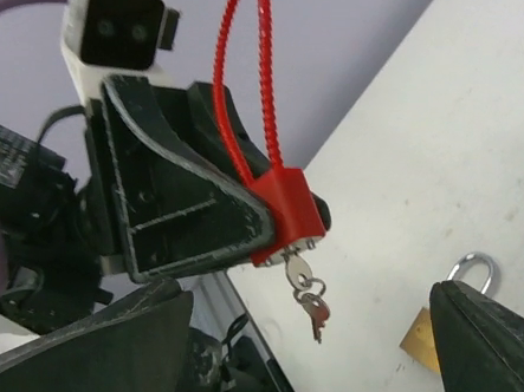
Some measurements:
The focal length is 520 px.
distance left right from fingers to the key located at x=298, y=272?
0.2 in to the left
Give me the range from the camera to the key located at x=298, y=272.
Roughly 9.2 in
